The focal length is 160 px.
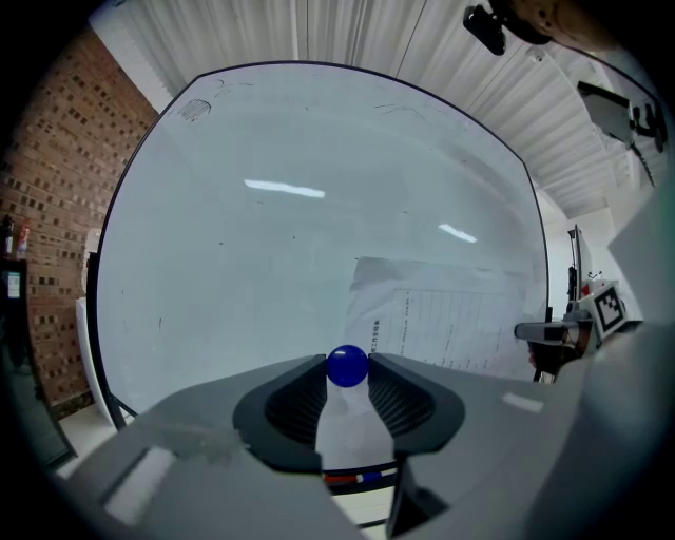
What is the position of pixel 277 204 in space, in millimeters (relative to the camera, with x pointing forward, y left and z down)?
(189, 79, -85)

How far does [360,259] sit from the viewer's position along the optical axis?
19.8 cm

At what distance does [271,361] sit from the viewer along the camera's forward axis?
0.575 feet

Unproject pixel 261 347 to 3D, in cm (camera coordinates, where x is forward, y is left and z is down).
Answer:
(17.5, 9.7, 9.6)

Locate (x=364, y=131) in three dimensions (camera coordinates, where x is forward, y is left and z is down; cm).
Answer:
(21.6, -4.3, -23.4)

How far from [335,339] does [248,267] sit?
139 millimetres

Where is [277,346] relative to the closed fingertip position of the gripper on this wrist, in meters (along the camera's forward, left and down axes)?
(0.068, 0.083, 0.041)

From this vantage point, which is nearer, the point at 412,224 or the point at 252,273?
the point at 252,273

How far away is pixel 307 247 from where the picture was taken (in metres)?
0.191

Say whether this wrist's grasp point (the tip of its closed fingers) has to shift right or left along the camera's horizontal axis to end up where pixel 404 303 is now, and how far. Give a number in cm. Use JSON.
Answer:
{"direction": "right", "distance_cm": 8.0}

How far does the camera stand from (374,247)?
202 millimetres

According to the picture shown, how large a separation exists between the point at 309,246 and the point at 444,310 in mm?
215

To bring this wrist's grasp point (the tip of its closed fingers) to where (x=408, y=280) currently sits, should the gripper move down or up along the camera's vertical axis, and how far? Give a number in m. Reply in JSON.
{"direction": "up", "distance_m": 0.040}

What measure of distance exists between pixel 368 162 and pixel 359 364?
0.255 metres

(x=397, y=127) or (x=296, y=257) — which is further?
(x=397, y=127)

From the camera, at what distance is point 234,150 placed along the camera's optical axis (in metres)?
0.186

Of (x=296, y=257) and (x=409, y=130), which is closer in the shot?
(x=296, y=257)

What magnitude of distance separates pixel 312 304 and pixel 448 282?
20.2cm

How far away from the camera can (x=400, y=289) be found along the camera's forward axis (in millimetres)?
203

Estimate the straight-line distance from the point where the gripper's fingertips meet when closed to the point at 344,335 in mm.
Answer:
84

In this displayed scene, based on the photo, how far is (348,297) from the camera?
0.636ft

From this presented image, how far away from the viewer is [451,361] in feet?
0.676

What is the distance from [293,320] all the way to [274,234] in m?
0.107

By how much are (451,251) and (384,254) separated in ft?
0.395

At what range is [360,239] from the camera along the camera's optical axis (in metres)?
0.200
